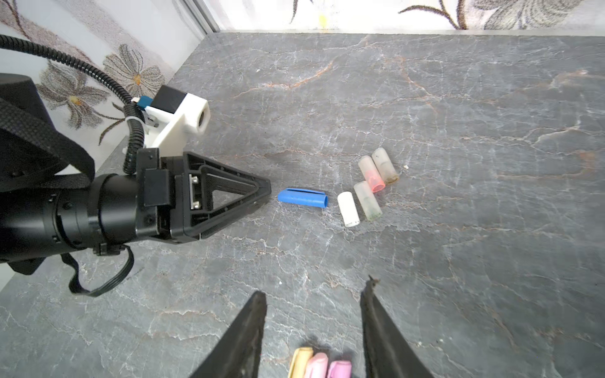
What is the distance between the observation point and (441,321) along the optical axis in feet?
0.558

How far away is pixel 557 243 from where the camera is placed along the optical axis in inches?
6.65

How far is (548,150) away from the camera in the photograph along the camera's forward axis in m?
0.198

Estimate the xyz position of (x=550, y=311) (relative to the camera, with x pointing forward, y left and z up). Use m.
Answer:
(0.154, -0.176, -0.087)

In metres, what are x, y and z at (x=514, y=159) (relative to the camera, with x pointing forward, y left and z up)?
(0.203, -0.198, 0.022)

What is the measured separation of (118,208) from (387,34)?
15.69 inches

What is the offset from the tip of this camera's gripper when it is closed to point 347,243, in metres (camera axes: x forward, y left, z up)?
(0.123, -0.040, -0.006)

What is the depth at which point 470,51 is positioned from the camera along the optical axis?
27.3 centimetres

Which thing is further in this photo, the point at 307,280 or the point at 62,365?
the point at 62,365

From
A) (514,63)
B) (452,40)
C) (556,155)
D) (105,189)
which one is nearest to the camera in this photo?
(105,189)

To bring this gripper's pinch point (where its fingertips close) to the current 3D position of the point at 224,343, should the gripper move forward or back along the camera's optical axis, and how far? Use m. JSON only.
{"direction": "back", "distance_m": 0.027}

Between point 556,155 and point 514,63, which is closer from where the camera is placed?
point 556,155

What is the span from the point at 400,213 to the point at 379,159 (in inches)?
2.26

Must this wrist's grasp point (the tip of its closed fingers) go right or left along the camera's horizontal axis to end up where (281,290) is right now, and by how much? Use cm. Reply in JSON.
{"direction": "left", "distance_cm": 2.7}

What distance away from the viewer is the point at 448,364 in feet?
0.520

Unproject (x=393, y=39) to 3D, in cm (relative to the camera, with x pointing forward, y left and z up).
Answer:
(32.7, -13.2, 20.6)

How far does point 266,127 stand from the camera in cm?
32.6

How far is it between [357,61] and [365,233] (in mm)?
248

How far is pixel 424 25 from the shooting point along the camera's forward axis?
0.324m

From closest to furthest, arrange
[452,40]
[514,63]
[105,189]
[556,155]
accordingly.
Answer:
[105,189], [556,155], [514,63], [452,40]

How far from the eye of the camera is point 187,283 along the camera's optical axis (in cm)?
25.4

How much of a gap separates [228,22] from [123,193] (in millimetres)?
492

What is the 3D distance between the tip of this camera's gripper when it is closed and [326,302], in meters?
0.120

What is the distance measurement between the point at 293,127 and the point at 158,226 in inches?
8.11

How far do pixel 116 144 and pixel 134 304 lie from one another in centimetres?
37.2

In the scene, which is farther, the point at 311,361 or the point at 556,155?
the point at 556,155

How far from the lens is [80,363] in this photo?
0.255m
